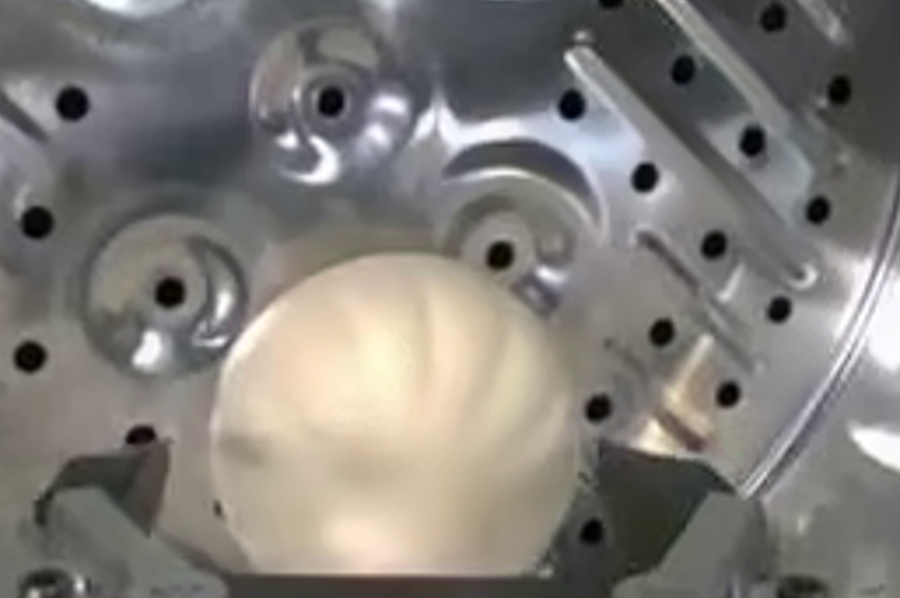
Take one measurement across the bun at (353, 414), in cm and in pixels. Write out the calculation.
Actual size: about 8.1 cm
Edge pixels: (211, 414), (583, 414)
Size in the image = 583 - 211 = 372 px
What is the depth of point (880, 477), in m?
0.23
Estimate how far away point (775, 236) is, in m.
0.27
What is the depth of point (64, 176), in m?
0.23
